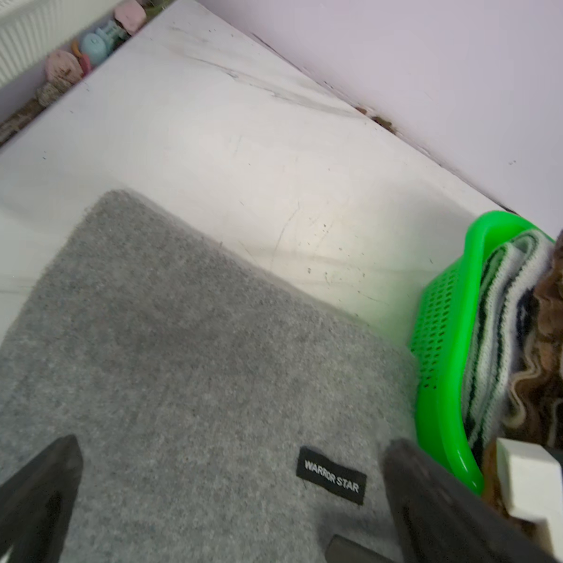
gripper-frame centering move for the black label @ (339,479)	Right by 0.070 m and down by 0.131 m.
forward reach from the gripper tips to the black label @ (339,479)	0.075 m.
